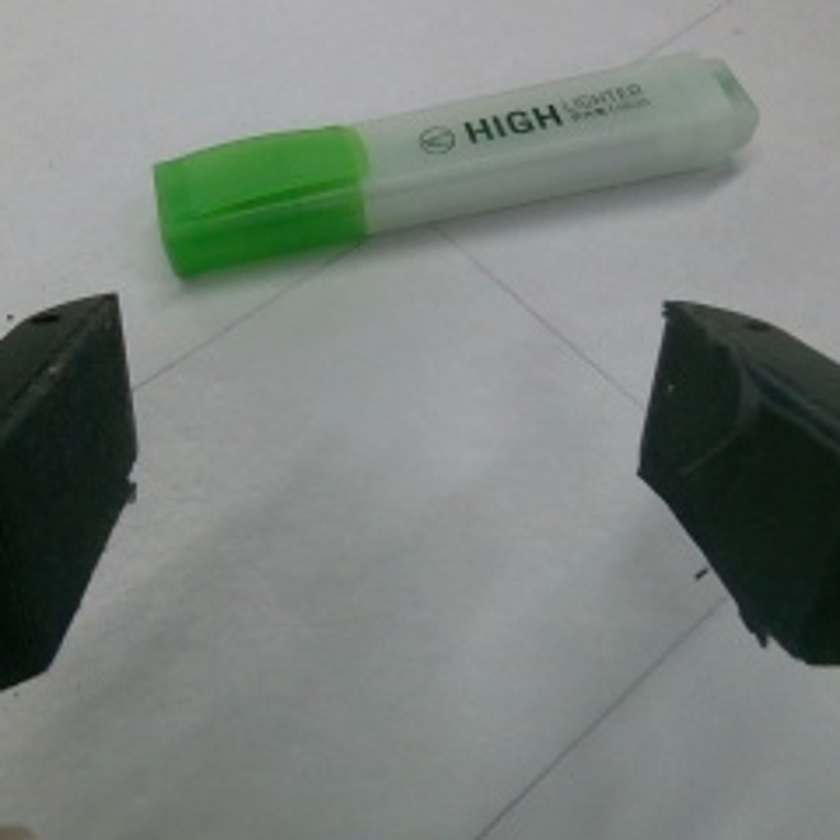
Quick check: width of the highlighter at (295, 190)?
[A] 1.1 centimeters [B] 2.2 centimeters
[B]
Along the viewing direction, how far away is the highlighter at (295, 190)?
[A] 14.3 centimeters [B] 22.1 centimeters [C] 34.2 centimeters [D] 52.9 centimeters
[A]
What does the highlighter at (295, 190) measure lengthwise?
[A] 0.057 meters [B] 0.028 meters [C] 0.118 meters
[C]
